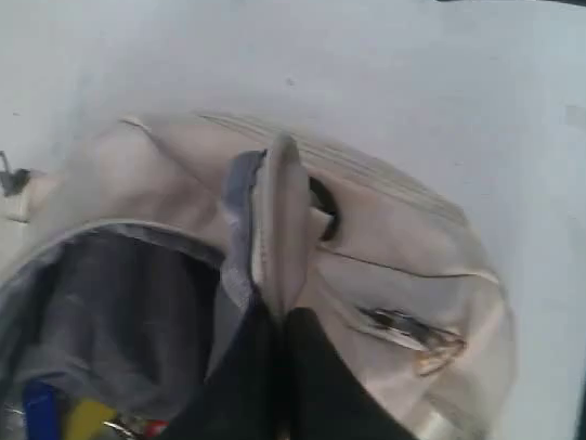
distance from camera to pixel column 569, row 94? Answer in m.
0.521 m
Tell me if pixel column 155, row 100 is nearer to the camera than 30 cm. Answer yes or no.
no
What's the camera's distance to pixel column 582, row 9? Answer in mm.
551 mm
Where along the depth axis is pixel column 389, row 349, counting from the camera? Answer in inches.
11.6 in
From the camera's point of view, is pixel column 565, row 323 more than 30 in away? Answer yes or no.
no
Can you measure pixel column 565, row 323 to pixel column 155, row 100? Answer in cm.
40.4 cm
